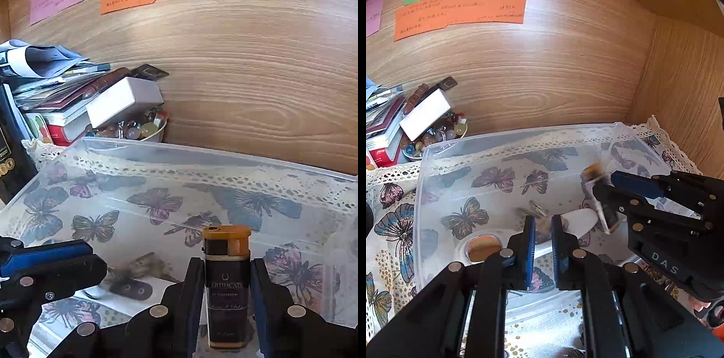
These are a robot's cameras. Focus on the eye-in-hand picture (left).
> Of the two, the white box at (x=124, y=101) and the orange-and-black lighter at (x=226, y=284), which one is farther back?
The white box.
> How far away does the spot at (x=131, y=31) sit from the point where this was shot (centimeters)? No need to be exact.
28 cm.
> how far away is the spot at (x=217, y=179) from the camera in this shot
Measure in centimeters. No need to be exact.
25 cm.
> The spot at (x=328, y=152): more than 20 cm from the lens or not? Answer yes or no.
Yes.
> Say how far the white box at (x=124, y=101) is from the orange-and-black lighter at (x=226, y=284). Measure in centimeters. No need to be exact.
22 cm.
